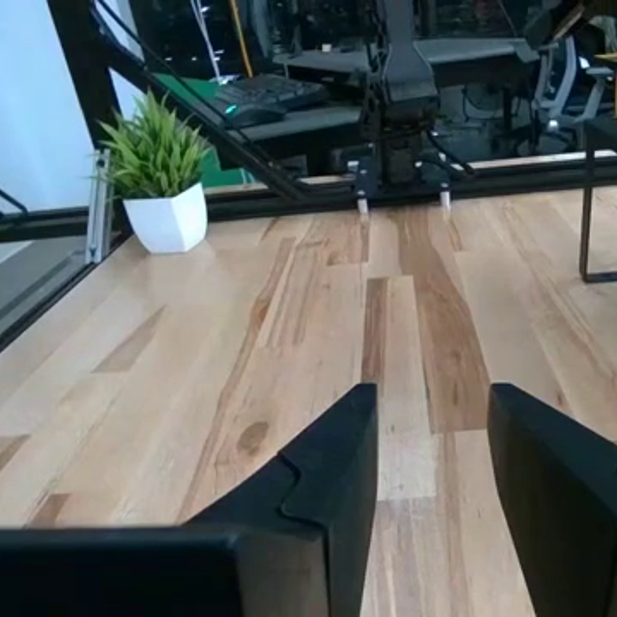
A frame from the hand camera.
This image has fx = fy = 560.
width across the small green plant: 4.0 inches.
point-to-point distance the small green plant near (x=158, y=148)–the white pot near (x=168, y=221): 3.1 inches.
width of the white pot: 3.2 inches.
